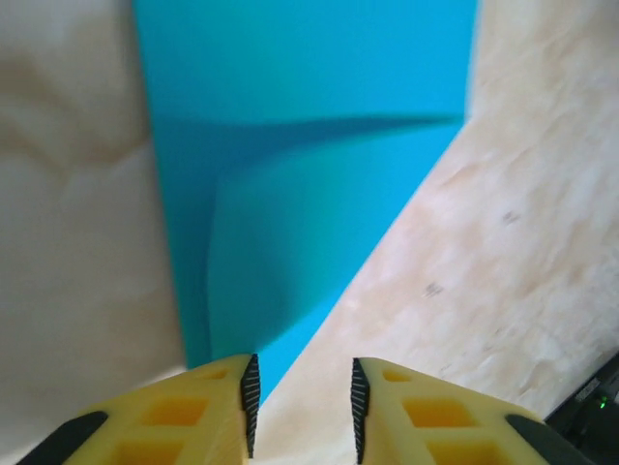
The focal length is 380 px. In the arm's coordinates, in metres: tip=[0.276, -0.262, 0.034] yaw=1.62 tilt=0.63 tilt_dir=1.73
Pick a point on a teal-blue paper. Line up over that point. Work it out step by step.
Teal-blue paper: at (304, 115)
Spot straight below the gripper: (264, 332)
Offset right in the picture ≈ 0.013 m
Offset up in the picture ≈ 0.059 m
Picture right, in the arm's axes = (cos(yaw), sin(yaw)) = (cos(1.62), sin(1.62)) = (-0.049, 0.999)
Picture up, in the arm's axes = (-sin(yaw), cos(yaw)) = (-0.999, -0.049)
Move = offset right × picture right + offset up × picture up = 0.013 × (-0.049, 0.999) + 0.059 × (-0.999, -0.049) = (-0.060, 0.010) m
Target = tip + move = (0.276, -0.262) + (-0.060, 0.010) = (0.216, -0.252) m
Distance to move = √((-0.060)² + 0.010²) = 0.061 m
Already lined up (within 0.02 m)? 0.061 ≥ 0.02, so no
